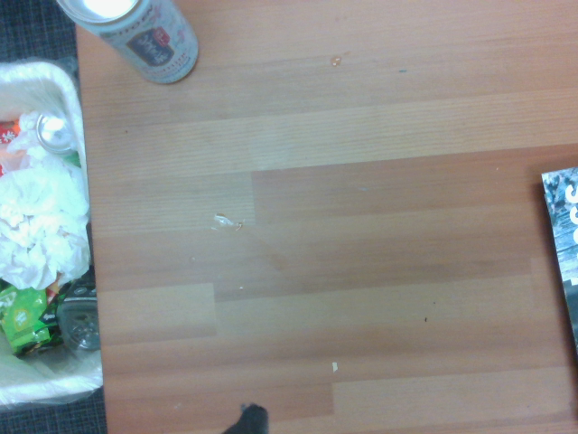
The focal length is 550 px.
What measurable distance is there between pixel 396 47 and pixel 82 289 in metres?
0.449

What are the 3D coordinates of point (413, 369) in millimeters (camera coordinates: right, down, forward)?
(98, 126, 441)

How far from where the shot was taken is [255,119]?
447 mm

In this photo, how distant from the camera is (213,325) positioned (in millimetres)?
444

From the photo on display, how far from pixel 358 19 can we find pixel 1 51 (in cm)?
75.1

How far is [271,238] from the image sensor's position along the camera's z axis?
0.445 m

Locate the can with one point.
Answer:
(144, 37)

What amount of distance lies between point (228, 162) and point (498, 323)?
0.253 m

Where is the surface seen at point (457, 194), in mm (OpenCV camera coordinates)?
(135, -14, 444)

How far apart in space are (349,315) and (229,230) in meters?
0.119

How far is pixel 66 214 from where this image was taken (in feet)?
2.072

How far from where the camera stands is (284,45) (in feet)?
1.465

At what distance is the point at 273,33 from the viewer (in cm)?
44.6

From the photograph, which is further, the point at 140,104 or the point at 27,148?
the point at 27,148

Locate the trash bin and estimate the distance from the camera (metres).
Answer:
(46, 389), 0.570 metres

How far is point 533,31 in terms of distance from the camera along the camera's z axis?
0.445 metres

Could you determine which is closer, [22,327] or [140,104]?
[140,104]

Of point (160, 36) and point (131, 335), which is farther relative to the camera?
point (131, 335)

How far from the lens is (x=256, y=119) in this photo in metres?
0.447
